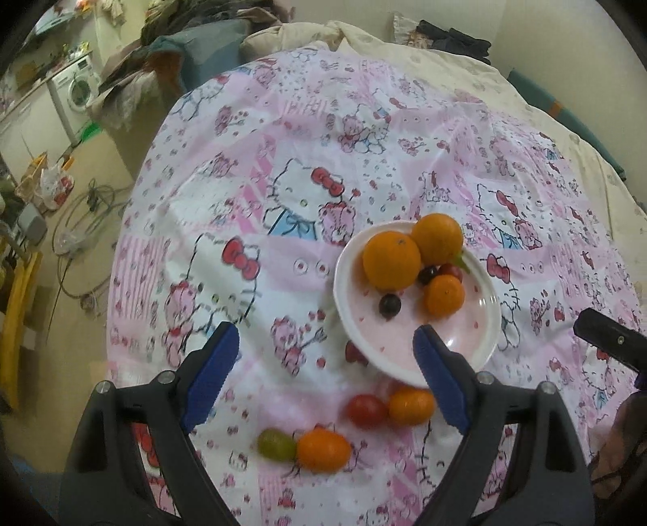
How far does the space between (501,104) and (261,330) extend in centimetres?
114.4

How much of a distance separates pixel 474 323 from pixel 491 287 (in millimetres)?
51

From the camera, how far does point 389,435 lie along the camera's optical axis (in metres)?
0.18

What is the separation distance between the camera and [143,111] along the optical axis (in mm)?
423

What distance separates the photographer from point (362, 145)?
1.242 ft

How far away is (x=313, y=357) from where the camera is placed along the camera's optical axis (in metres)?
0.21

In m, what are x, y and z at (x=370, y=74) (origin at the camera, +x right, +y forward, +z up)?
(0.113, 0.490, 0.462)

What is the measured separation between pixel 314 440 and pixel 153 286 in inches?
8.70

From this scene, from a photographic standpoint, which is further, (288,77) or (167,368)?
(288,77)

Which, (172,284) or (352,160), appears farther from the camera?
(352,160)

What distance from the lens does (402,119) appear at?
1.344 ft

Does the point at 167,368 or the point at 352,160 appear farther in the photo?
the point at 352,160

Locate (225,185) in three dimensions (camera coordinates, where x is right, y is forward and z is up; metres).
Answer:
(-0.123, 0.280, 0.092)

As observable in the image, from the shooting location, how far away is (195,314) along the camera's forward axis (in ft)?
0.66

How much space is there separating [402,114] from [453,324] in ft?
1.29

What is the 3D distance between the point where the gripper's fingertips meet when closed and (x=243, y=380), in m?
0.11

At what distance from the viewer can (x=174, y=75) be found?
0.24m

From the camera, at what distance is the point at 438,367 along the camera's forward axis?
82 millimetres

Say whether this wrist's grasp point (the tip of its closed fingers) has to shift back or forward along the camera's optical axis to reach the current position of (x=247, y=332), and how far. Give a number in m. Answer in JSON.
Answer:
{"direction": "forward", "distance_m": 0.076}

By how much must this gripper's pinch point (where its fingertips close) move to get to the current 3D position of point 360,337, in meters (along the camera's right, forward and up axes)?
(0.031, 0.077, -0.032)

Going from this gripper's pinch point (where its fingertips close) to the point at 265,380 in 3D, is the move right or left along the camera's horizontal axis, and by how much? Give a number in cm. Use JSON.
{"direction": "left", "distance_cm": 5.1}

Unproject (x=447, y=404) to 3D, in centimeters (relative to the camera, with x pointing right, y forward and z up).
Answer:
(4.3, 6.9, -5.1)

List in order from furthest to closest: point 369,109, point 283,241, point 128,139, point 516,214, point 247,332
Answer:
point 128,139
point 369,109
point 516,214
point 283,241
point 247,332

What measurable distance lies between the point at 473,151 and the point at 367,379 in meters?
0.46

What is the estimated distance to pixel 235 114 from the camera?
0.34 meters

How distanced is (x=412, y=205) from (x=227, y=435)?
334mm

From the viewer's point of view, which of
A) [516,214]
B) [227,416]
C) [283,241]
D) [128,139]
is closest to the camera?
[227,416]
